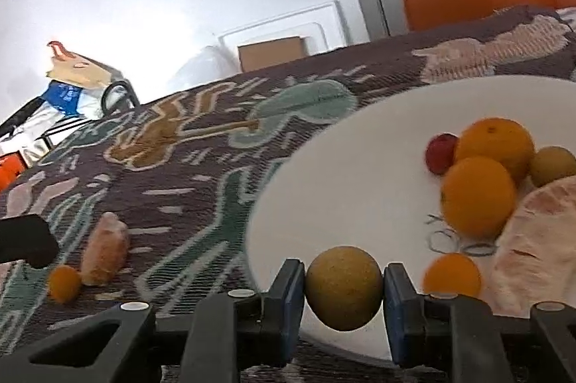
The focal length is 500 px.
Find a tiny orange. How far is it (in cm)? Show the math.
Pixel: (453, 273)
Opposite edges: (425, 272), (481, 276)
Apparent span = √((481 − 425)² + (276 − 272)²) = 56 px
Physical span ≈ 2.2 cm
Distance from the camera = focal length × physical span / apparent span = 500 × 2.2 / 56 = 19.6 cm
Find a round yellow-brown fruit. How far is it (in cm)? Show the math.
Pixel: (342, 279)
Opposite edges: (344, 246), (344, 331)
Apparent span = 331 − 246 = 85 px
Physical span ≈ 2.2 cm
Distance from the camera = focal length × physical span / apparent span = 500 × 2.2 / 85 = 12.9 cm
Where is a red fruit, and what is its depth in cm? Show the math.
Pixel: (442, 148)
Opposite edges: (435, 174), (444, 133)
Apparent span = √((444 − 435)² + (174 − 133)²) = 42 px
Physical span ≈ 2.4 cm
Distance from the camera = focal length × physical span / apparent span = 500 × 2.4 / 42 = 28.6 cm
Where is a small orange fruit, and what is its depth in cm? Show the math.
Pixel: (479, 196)
Opposite edges: (456, 231), (497, 161)
Apparent span = √((497 − 456)² + (231 − 161)²) = 81 px
Physical span ≈ 3.7 cm
Distance from the camera = focal length × physical span / apparent span = 500 × 3.7 / 81 = 22.8 cm
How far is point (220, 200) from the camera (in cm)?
33.2
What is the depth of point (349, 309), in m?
0.117
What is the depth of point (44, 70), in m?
1.936
